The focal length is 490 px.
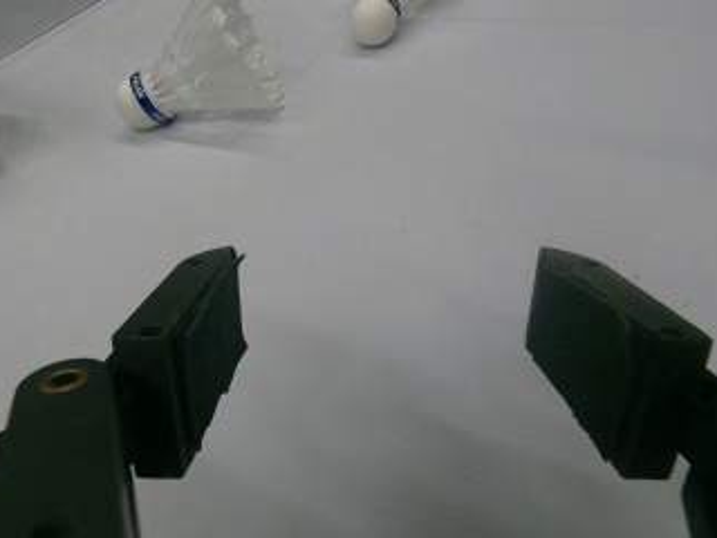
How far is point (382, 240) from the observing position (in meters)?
0.173

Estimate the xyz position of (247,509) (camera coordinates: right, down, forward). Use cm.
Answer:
(-2.7, 5.9, 11.8)

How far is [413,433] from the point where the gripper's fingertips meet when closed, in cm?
3.9

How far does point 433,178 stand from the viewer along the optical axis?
19.2 cm

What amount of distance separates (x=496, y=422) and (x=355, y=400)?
0.037 meters

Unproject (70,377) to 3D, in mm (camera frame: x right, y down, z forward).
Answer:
(-40, 15, 67)

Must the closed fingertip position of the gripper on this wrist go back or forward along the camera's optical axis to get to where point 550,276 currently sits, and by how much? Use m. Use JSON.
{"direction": "back", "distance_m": 0.019}

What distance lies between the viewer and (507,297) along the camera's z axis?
150 mm

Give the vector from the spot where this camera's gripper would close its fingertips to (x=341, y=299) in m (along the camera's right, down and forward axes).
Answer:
(-0.012, 0.003, 0.046)

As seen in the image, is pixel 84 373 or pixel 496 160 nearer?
pixel 84 373

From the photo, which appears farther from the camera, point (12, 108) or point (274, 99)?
point (12, 108)

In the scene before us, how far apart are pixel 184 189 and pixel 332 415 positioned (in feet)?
0.420

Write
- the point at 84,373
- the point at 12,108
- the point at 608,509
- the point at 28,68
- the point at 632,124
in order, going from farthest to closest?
1. the point at 28,68
2. the point at 12,108
3. the point at 632,124
4. the point at 608,509
5. the point at 84,373

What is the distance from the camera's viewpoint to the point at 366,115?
228mm

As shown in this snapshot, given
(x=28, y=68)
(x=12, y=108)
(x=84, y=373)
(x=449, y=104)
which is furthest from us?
(x=28, y=68)

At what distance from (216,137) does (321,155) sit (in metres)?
0.059

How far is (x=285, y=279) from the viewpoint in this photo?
0.548 feet

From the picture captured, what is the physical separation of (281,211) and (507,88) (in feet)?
0.405

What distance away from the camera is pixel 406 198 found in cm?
18.6

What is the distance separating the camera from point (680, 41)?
0.237 metres

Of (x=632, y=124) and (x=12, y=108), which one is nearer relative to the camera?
(x=632, y=124)

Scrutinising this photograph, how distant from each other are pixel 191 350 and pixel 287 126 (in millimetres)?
179

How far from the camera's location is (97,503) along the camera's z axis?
4.7 cm

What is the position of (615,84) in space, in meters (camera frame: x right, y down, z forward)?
(0.115, -0.083, 0.220)

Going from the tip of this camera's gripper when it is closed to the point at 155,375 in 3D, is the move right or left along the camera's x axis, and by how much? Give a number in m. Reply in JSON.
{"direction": "left", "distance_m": 0.034}

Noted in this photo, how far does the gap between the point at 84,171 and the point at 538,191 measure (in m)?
0.207

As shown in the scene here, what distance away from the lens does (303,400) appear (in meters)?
0.136
